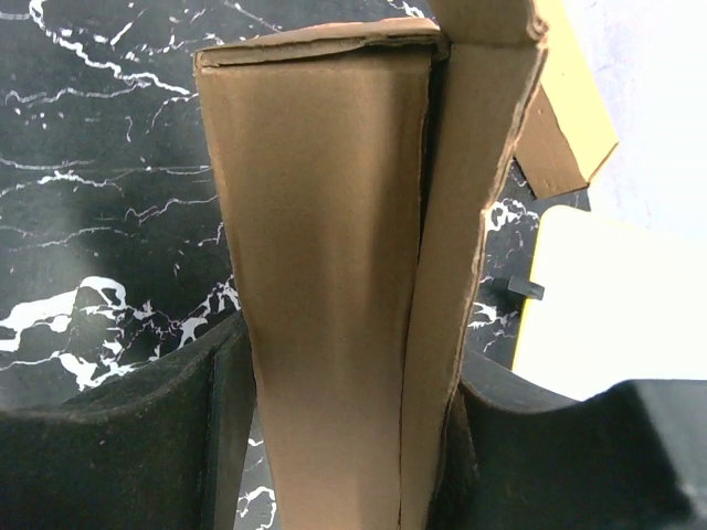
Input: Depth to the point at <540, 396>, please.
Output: About 76 millimeters
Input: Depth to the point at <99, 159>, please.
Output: About 218 millimeters
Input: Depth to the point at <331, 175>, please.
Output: About 92 millimeters
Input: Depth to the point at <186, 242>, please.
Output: About 238 millimeters
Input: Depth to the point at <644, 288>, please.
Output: About 371 millimeters
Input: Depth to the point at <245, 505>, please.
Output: About 241 millimeters
